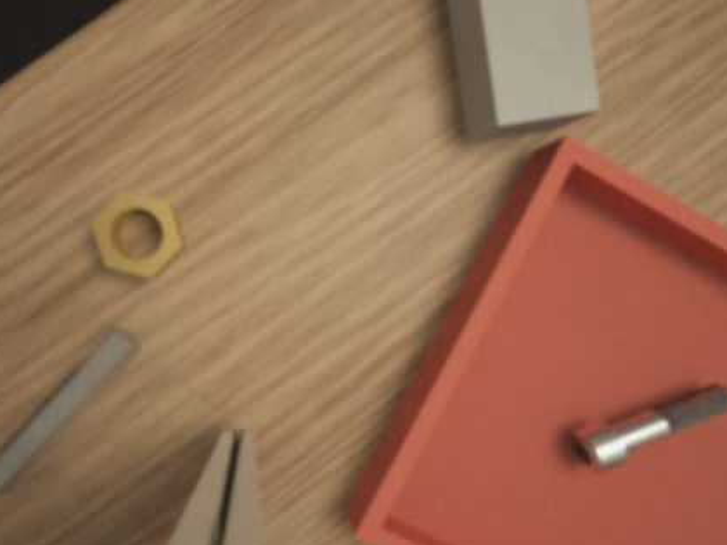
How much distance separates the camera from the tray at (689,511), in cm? approximately 15.9 centimetres
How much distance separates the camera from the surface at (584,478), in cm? approximately 15.2 centimetres
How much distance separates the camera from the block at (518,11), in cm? approximately 13.2 centimetres
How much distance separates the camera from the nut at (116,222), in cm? approximately 12.1 centimetres
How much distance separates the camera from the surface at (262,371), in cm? approximately 13.5 centimetres
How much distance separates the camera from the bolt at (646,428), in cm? approximately 14.5 centimetres
